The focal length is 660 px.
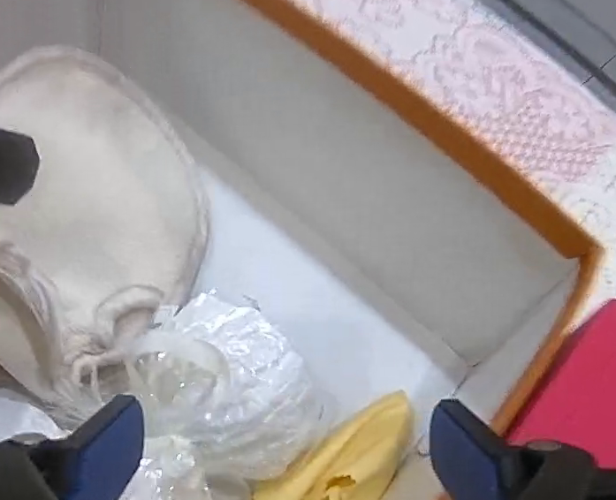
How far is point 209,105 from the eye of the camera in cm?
33.9

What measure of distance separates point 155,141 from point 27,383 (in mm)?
130

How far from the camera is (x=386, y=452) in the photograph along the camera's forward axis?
0.829 ft

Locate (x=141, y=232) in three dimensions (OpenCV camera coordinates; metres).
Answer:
(-0.072, -0.008, 0.281)

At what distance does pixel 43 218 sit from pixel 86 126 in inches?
2.04

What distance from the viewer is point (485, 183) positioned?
0.258m

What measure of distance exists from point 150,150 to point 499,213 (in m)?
0.159

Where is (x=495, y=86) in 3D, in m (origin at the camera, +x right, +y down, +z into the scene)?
(0.143, -0.125, 0.481)

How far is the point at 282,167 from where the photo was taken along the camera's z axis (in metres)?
0.329

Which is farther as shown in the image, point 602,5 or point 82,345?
point 602,5

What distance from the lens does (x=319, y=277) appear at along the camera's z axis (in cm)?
32.7

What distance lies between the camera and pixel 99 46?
36.8 centimetres

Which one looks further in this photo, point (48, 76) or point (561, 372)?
point (48, 76)

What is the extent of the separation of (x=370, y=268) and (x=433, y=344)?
0.160 feet

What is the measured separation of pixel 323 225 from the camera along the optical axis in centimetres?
33.4

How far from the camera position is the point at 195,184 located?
31.6cm

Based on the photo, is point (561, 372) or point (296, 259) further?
point (296, 259)
